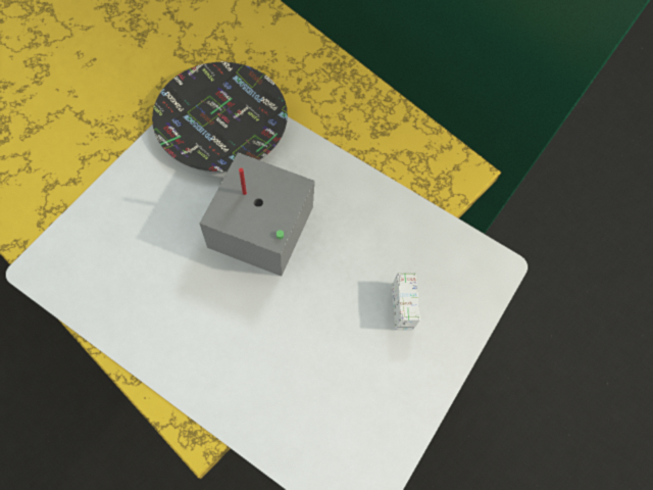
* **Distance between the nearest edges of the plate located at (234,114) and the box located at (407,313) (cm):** 27
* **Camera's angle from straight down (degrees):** 25
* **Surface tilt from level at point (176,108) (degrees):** 21
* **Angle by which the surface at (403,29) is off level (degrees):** 90
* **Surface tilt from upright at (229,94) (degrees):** 90
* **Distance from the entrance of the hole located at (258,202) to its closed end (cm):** 2
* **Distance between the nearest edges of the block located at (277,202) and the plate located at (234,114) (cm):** 1
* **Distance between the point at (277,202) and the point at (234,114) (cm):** 22
